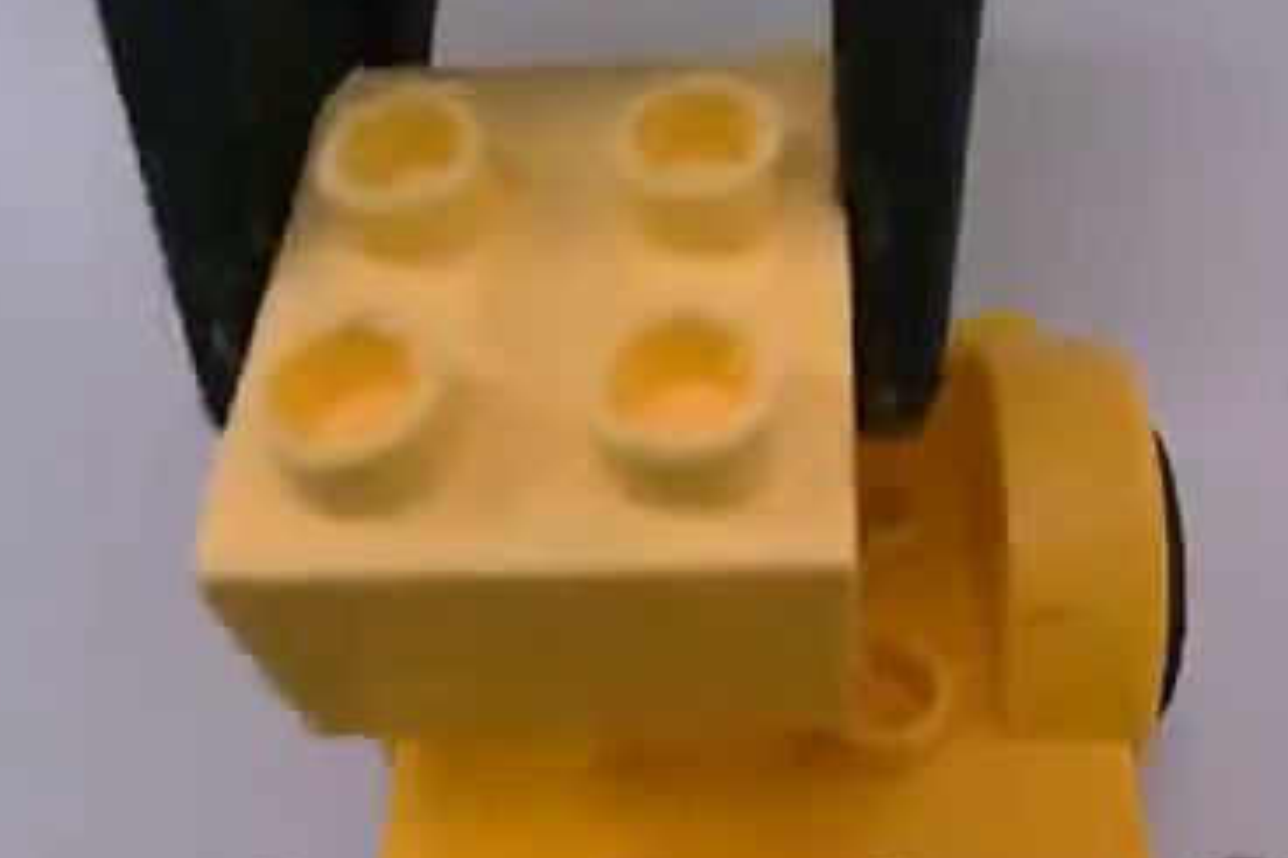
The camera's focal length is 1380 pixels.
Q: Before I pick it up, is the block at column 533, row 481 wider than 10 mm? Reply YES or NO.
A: YES
